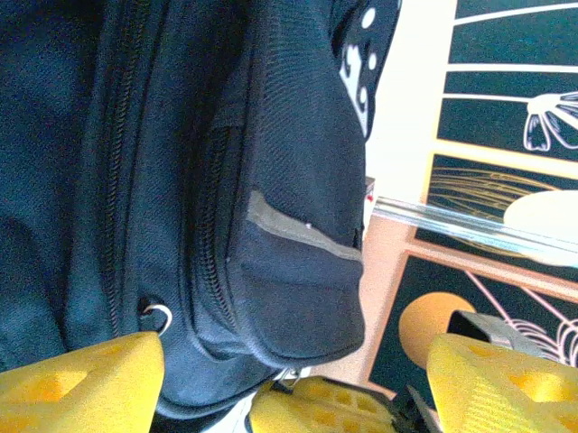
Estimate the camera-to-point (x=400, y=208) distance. 90.0 centimetres
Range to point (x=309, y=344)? 15.8 centimetres
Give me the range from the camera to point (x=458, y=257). 83.8 centimetres
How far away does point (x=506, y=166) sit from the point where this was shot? 64.2 centimetres
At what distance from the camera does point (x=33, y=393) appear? 6.6 centimetres
